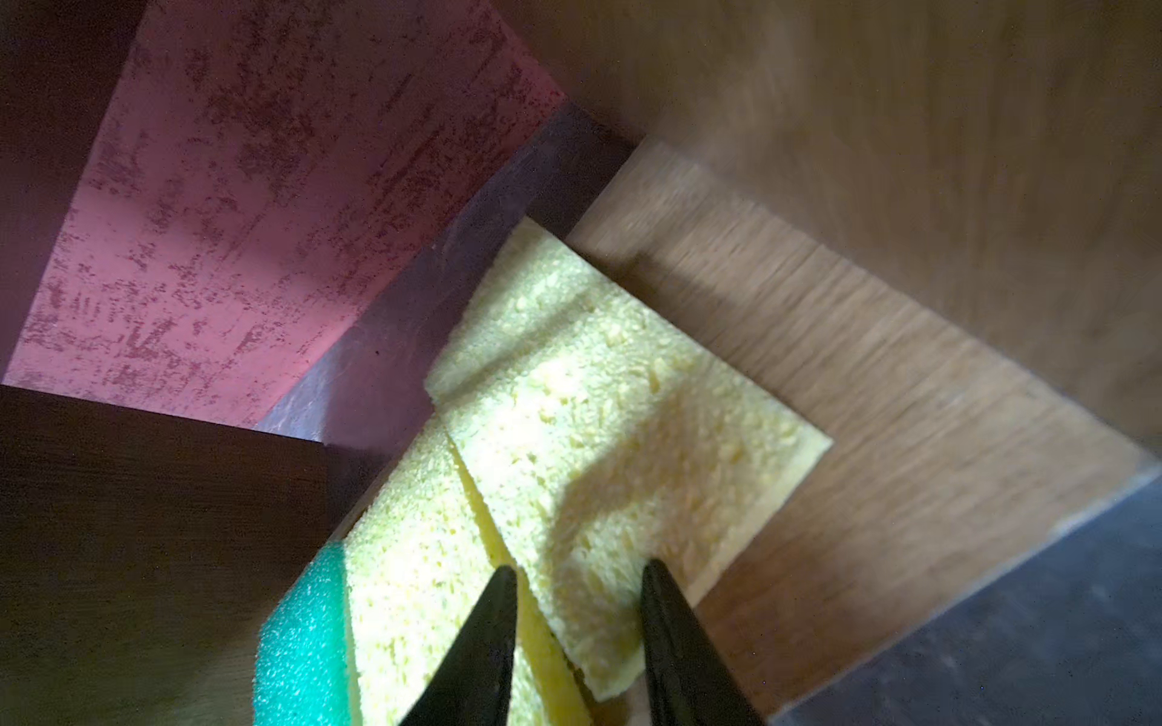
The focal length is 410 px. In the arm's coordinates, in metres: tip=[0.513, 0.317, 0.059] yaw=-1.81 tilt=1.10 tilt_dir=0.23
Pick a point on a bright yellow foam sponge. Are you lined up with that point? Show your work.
Bright yellow foam sponge: at (617, 427)
Spot straight below the gripper: (585, 585)
Offset right in the picture ≈ 0.011 m
Offset up in the picture ≈ 0.035 m
Picture right, in the arm's axes = (cos(yaw), sin(yaw)) = (cos(-1.81), sin(-1.81)) = (-0.237, -0.972)
Picture up, in the arm's axes = (-sin(yaw), cos(yaw)) = (0.972, -0.237)
Move = offset right · picture right + offset up · picture up = 0.011 · (-0.237, -0.972) + 0.035 · (0.972, -0.237) = (0.031, -0.019) m
Goal = tip + move = (0.513, 0.317) + (0.031, -0.019) = (0.544, 0.298) m
Distance to move = √(0.031² + (-0.019)²) = 0.036 m
Lined up (within 0.02 m)? 0.036 ≥ 0.02, so no
